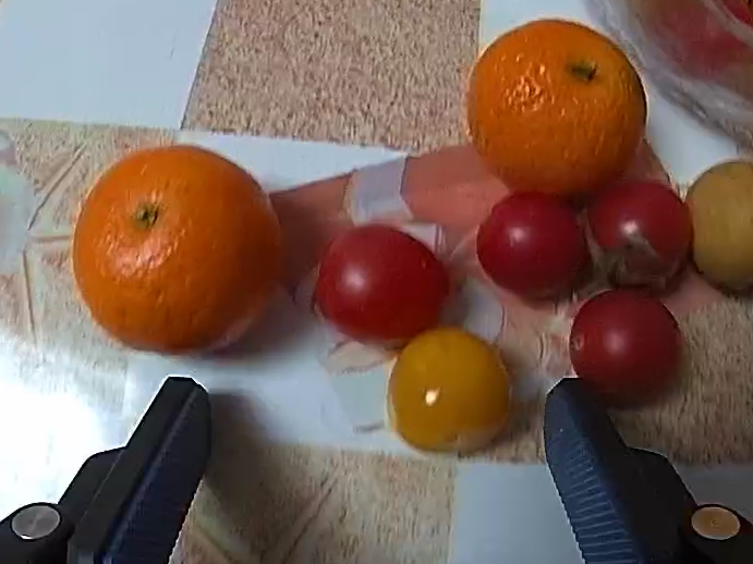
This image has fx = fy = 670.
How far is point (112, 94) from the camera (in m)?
0.150
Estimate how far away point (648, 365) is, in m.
0.113
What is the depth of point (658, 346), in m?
0.113
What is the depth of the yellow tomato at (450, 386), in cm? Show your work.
Physical span ≈ 2.2 cm
Opposite edges: (450, 327), (450, 453)
Span in pixels = 453 - 327 = 126 px
Distance = focal length · physical span / span in pixels = 670 · 2.2 / 126 = 11.7 cm
